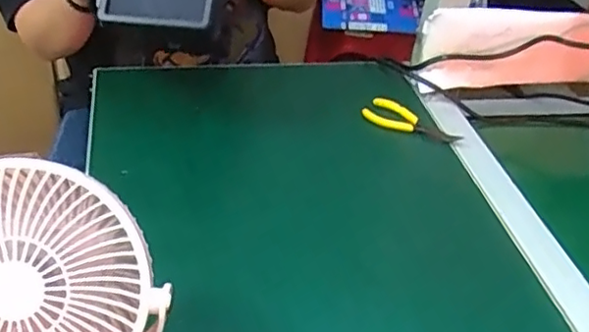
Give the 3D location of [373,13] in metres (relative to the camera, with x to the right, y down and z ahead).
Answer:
(0.192, -0.371, 1.513)

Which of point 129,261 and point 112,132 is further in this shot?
point 112,132

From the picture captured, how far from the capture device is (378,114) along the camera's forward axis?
0.742 meters

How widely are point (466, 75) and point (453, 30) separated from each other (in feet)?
0.231

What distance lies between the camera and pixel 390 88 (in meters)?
0.791

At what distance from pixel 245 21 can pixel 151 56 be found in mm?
153

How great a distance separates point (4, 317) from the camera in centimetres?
36.3

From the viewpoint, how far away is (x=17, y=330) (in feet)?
1.199

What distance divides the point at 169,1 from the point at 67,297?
32.7 centimetres

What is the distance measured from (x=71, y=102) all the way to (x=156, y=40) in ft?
0.752

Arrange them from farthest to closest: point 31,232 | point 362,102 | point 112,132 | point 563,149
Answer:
point 563,149, point 362,102, point 112,132, point 31,232

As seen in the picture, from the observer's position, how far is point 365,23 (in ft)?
4.979

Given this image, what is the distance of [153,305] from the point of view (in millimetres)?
378

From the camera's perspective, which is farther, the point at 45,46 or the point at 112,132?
the point at 45,46

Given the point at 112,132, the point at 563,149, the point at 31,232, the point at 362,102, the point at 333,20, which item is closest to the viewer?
the point at 31,232

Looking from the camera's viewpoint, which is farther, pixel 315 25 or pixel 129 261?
pixel 315 25

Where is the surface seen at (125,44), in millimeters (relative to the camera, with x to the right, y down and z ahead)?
(-245, -175, 902)

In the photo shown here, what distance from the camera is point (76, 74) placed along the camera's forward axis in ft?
3.350

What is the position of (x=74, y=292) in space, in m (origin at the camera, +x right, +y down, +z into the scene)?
(-0.130, 0.074, 0.368)

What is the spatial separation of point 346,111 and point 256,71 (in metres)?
0.146

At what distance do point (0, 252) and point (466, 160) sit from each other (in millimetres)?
498

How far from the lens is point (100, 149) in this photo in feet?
2.121

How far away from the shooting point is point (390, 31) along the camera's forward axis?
5.056 feet
